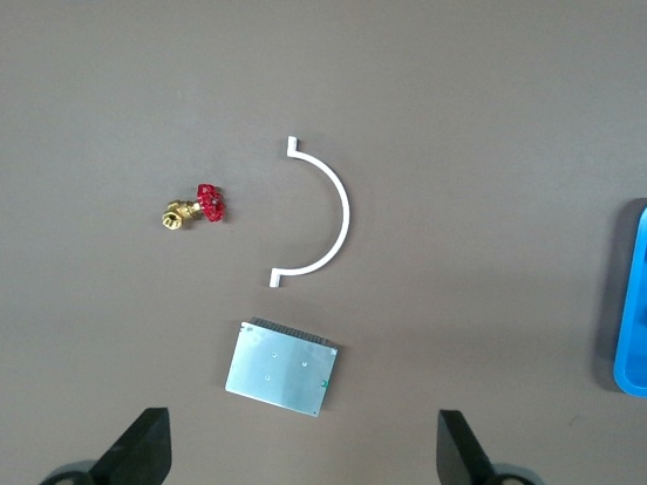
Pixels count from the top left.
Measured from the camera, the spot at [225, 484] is 647 mm away.
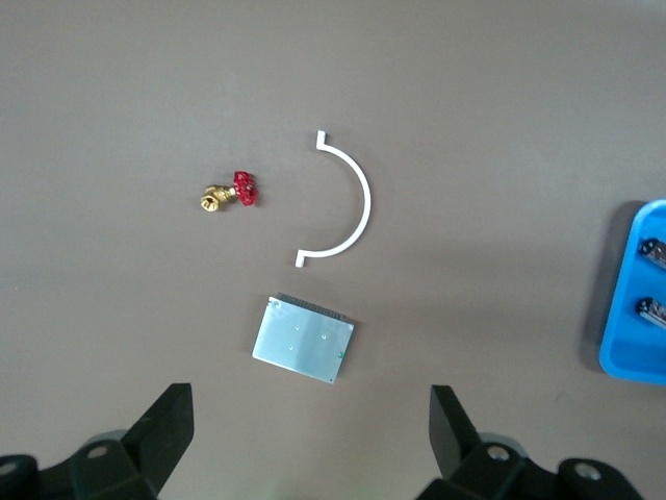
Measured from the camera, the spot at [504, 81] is 563 mm away.
